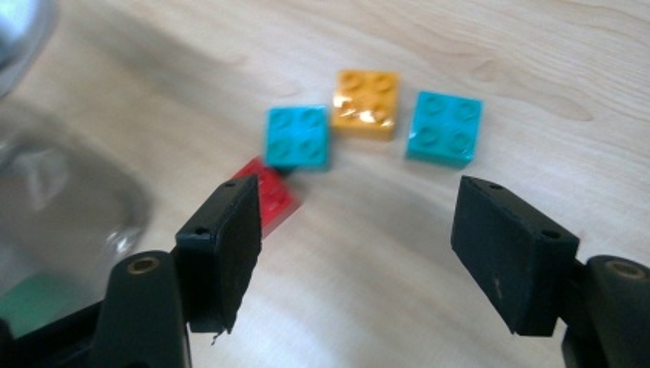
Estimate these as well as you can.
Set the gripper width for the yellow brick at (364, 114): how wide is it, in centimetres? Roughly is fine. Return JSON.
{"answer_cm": 3}
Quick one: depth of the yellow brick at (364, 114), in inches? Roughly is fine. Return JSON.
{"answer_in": 7}
